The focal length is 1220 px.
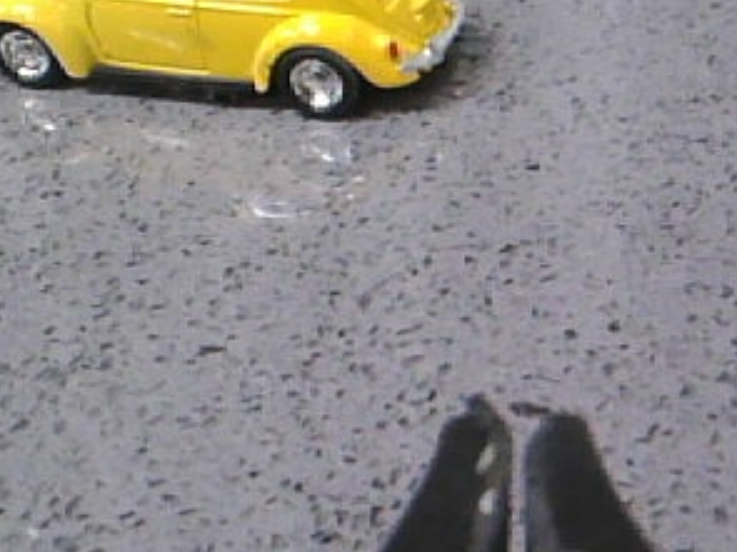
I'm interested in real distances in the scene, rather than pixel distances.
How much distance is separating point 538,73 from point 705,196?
0.192 feet

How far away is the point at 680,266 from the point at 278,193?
8.2 centimetres

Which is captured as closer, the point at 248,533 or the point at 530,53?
the point at 248,533

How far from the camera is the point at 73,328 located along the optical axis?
0.222 meters

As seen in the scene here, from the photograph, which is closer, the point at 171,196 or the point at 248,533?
the point at 248,533

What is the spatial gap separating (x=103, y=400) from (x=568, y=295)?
7.9cm

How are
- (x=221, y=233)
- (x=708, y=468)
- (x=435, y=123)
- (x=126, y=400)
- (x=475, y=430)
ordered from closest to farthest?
(x=475, y=430) → (x=708, y=468) → (x=126, y=400) → (x=221, y=233) → (x=435, y=123)

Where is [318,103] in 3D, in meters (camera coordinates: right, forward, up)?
(-0.011, 0.265, 0.037)

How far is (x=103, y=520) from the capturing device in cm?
18.8

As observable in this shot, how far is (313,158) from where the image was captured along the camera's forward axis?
10.08 inches

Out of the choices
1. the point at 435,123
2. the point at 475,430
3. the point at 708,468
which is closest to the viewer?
the point at 475,430

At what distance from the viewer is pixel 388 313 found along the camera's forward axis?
216 mm

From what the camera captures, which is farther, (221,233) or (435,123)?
(435,123)

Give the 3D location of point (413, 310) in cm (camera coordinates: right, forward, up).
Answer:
(0.8, 21.6, -0.6)

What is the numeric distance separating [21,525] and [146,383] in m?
0.030

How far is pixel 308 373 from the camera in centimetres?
20.7

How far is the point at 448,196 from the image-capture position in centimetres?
24.1

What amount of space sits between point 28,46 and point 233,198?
0.071m

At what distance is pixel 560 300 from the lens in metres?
0.213

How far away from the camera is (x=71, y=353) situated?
217 millimetres

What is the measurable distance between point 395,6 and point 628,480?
12.3 cm

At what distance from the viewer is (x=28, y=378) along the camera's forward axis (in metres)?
0.214

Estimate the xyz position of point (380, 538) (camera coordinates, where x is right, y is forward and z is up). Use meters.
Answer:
(0.002, 0.179, -0.037)
